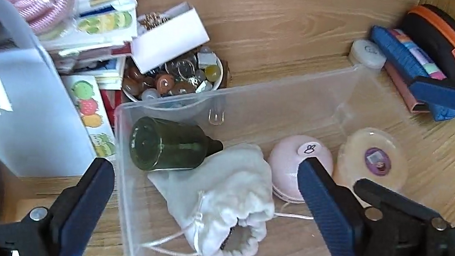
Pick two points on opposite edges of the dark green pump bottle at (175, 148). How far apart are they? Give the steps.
Physical size ≈ 3.6 cm
Endpoints: (172, 168), (179, 123)
Size in the image = sqrt((179 - 172)^2 + (168 - 123)^2) = 46 px
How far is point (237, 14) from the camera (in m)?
0.303
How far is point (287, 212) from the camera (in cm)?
20.8
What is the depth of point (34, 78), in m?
0.150
